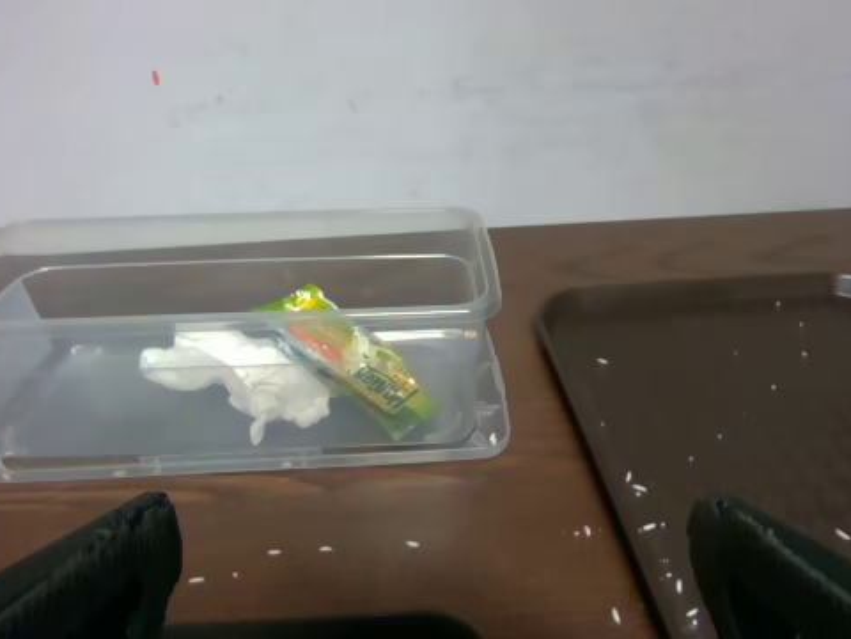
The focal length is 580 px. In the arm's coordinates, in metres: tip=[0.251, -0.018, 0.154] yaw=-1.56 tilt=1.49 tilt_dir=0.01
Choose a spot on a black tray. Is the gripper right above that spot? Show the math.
Black tray: pixel (791, 391)
Spot straight below the gripper: below the picture
Offset right in the picture ≈ 0.230 m
Offset up in the picture ≈ 0.231 m
Picture right, in the arm's axes = (cos(yaw), sin(yaw)) = (cos(-1.56), sin(-1.56)) = (0.011, -1.000)
Picture up, in the arm's axes = (-sin(yaw), cos(yaw)) = (1.000, 0.011)
Move = offset right × picture right + offset up × picture up = 0.230 × (0.011, -1.000) + 0.231 × (1.000, 0.011) = (0.234, -0.227) m
Goal = tip + move = (0.251, -0.018) + (0.234, -0.227) = (0.485, -0.245) m
Distance to move = √(0.234² + (-0.227)²) = 0.326 m
Lined up (within 0.02 m)? 0.326 ≥ 0.02, so no
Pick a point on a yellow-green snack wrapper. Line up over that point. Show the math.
Yellow-green snack wrapper: pixel (343, 347)
Spot straight below the gripper: below the picture
Offset right in the picture ≈ -0.047 m
Offset up in the picture ≈ 0.178 m
Picture right, in the arm's axes = (cos(yaw), sin(yaw)) = (cos(-1.56), sin(-1.56)) = (0.011, -1.000)
Picture up, in the arm's axes = (-sin(yaw), cos(yaw)) = (1.000, 0.011)
Move = offset right × picture right + offset up × picture up = -0.047 × (0.011, -1.000) + 0.178 × (1.000, 0.011) = (0.177, 0.049) m
Goal = tip + move = (0.251, -0.018) + (0.177, 0.049) = (0.428, 0.031) m
Distance to move = √(0.177² + 0.049²) = 0.184 m
Lined up to begin with (within 0.02 m)? 0.184 ≥ 0.02, so no
